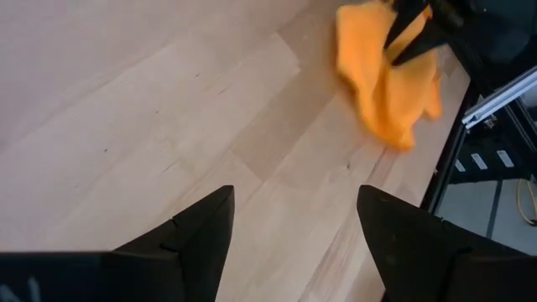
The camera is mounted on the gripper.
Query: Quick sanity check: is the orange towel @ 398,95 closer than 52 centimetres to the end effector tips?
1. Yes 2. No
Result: 1. Yes
